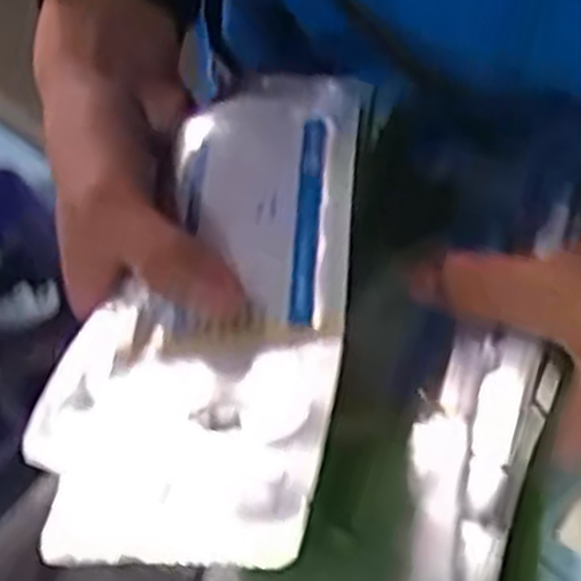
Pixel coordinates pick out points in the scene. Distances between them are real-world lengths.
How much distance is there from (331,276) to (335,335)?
2.1 cm

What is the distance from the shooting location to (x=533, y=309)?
0.319m

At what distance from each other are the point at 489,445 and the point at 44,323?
1.110 feet

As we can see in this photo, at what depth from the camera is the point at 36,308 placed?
0.582 meters

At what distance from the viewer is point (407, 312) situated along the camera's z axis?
347mm

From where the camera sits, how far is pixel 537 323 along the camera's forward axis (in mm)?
318

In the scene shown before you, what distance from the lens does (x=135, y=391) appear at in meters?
0.339

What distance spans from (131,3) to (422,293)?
0.175m

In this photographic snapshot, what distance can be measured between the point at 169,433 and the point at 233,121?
128 mm

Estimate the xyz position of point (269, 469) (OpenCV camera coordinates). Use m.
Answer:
(-0.006, 0.053, 0.302)

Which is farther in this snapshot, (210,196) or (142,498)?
(210,196)

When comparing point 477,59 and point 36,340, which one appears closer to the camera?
point 477,59

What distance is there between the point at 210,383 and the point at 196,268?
3.9 cm

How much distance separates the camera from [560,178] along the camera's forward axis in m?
0.367

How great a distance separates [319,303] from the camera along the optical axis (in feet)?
1.079

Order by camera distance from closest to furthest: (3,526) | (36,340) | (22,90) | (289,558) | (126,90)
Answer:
1. (289,558)
2. (126,90)
3. (3,526)
4. (36,340)
5. (22,90)

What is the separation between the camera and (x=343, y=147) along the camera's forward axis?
1.144 ft

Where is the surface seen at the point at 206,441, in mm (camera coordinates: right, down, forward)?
(-26, 47, 316)

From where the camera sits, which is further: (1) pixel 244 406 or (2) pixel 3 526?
(2) pixel 3 526

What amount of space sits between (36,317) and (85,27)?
0.764ft

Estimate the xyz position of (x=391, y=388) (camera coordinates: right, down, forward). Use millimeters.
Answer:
(33, 32, 335)

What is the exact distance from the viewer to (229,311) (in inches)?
13.29

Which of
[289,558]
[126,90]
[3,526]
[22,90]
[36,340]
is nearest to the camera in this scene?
[289,558]
